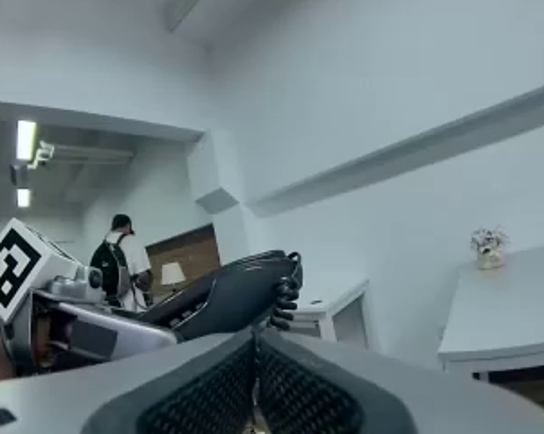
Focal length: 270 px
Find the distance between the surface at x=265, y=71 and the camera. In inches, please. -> ~75.2 in
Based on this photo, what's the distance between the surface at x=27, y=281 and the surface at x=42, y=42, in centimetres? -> ~205.3 cm
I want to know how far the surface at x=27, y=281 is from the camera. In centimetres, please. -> ~15.3 cm
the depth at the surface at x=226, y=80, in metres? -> ~2.191 m
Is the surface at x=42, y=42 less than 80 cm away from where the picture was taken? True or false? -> false
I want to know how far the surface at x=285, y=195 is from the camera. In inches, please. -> ~81.7 in
